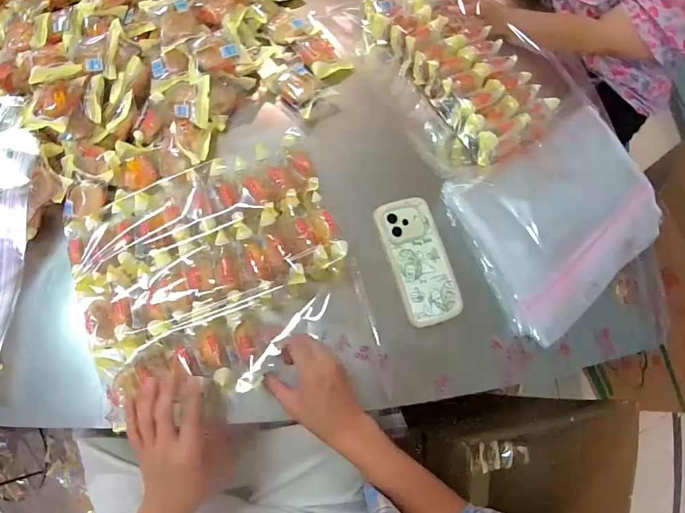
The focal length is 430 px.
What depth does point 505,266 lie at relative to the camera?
0.563 metres

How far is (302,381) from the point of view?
45.1 centimetres

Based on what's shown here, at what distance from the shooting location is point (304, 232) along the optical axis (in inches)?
19.99

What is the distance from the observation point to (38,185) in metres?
0.466

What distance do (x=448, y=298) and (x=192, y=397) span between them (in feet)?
1.137

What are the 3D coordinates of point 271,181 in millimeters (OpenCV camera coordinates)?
(-85, -93, 520)

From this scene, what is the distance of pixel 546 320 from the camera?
1.820ft

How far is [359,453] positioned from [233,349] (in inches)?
7.30

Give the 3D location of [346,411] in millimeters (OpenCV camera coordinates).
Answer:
(9, 170, 453)

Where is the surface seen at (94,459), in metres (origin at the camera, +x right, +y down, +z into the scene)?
(-0.352, 0.302, 0.498)

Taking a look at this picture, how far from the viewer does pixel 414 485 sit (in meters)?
0.411

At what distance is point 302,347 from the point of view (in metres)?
0.449

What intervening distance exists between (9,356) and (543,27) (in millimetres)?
1126

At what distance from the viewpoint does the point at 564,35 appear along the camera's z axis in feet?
2.339

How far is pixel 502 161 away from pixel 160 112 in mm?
512

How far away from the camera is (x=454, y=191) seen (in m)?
0.599
